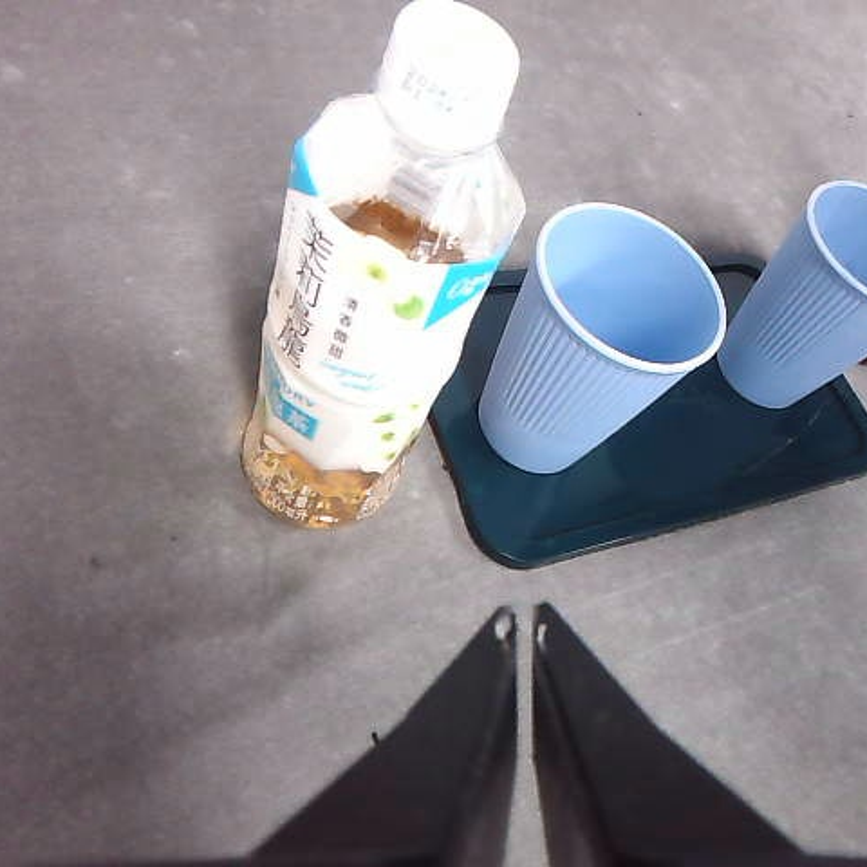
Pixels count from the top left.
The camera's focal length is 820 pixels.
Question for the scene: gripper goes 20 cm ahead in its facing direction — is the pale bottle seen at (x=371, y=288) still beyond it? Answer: No
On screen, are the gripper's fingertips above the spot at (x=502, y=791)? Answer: Yes
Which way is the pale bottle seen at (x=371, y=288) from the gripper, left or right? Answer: Left
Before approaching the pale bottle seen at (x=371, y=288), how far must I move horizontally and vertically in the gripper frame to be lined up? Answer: Left 4.1 cm / up 3.2 cm
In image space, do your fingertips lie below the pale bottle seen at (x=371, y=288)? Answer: Yes
